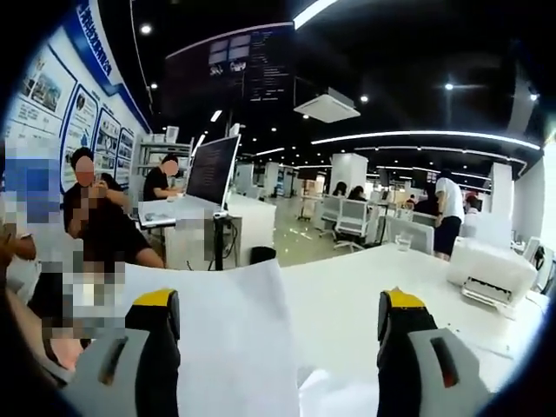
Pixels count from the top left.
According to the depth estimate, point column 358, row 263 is 0.602 metres from the camera.
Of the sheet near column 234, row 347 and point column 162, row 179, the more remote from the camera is point column 162, row 179.
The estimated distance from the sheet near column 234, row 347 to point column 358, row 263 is 0.580 metres.
